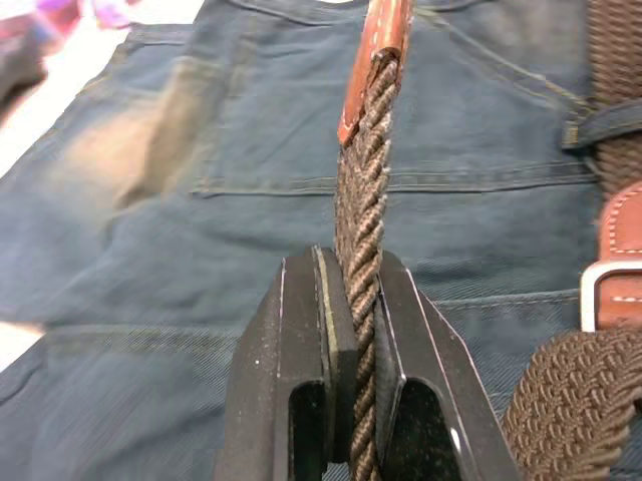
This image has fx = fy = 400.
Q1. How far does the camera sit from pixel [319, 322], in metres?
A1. 0.064 m.

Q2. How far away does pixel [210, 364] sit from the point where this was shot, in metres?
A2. 0.190 m.

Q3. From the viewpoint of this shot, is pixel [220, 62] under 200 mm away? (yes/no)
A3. No.

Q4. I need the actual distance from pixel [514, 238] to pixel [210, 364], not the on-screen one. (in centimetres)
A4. 15.2 cm.

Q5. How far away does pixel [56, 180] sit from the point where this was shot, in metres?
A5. 0.344 m.

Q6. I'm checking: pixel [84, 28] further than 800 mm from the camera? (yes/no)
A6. No.

